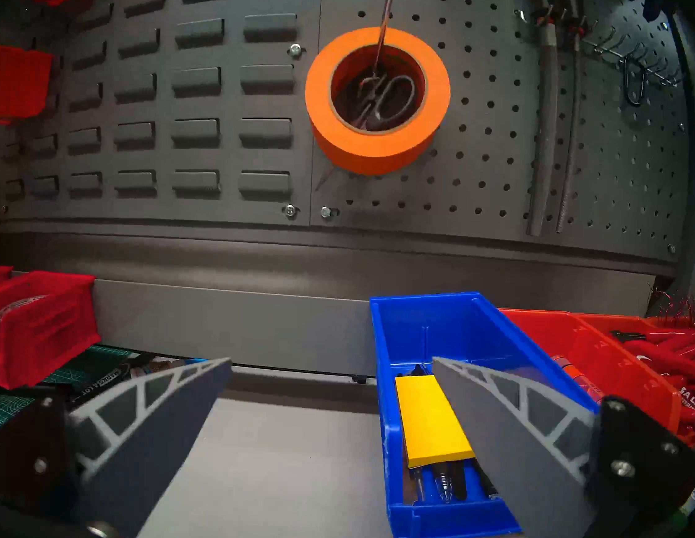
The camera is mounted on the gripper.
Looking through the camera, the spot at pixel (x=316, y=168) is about 29 cm away.
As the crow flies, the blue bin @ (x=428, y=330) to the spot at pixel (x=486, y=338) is 6 cm.
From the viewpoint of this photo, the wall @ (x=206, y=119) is 28 cm away.
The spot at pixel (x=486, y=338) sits 24 cm from the camera.
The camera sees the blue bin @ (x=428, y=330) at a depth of 29 cm.
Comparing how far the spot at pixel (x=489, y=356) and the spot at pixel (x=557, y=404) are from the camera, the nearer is the spot at pixel (x=557, y=404).
